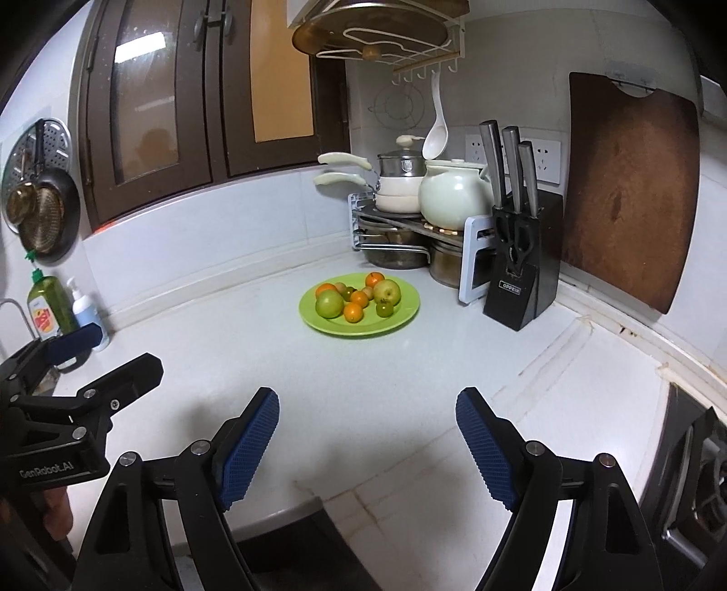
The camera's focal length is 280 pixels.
distance from camera to point x=311, y=268? In meters, please. Digits only.
Answer: 0.698
Could you estimate how far point x=375, y=440 is from the camera? In meters, please. Digits only.
Answer: 0.285
Determine the distance from point x=221, y=185 to point x=588, y=363. In meters, please. Digits only.
Answer: 0.841
From where this photo was taken, how far away is point x=270, y=303? In meters, please. Digits only.
Answer: 0.556
